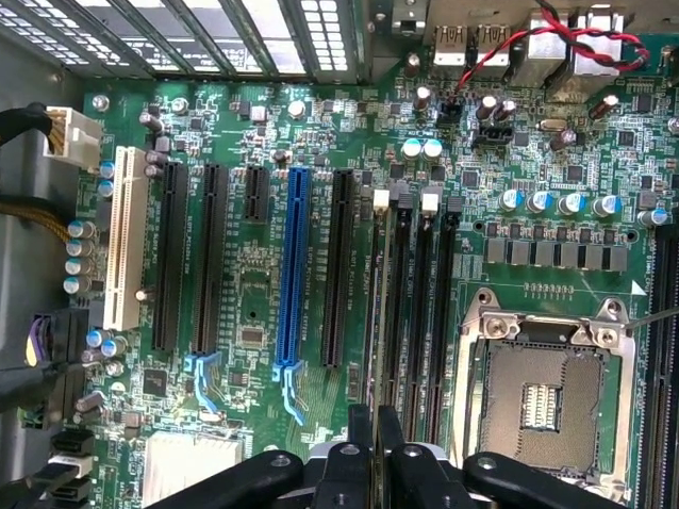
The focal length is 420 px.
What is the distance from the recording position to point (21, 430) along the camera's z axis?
0.197 metres

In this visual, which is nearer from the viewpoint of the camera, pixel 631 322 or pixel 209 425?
pixel 631 322

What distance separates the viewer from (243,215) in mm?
198

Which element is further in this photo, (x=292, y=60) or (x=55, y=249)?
(x=55, y=249)

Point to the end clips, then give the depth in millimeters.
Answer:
(382,199), 178 millimeters

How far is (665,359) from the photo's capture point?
0.181 m

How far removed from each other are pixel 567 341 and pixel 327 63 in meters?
0.163

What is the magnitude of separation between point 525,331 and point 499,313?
0.015 meters

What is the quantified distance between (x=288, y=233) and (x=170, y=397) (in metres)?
0.102

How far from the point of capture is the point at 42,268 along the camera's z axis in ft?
0.655

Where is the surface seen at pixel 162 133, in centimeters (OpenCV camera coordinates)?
(-8.8, -6.0, 20.8)

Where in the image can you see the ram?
(377, 372)

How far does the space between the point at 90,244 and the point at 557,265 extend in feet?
0.731

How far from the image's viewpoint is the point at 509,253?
18.8 centimetres

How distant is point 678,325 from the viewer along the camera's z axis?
182 mm

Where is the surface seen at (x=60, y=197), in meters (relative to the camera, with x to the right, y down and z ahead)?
(-0.140, -0.029, 0.208)

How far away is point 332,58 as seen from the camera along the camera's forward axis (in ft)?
0.580

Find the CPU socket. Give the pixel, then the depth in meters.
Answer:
(542, 408), 0.187 meters

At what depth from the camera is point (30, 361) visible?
0.571 ft

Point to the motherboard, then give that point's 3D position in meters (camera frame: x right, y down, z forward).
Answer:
[266,276], at (-0.035, 0.011, 0.203)
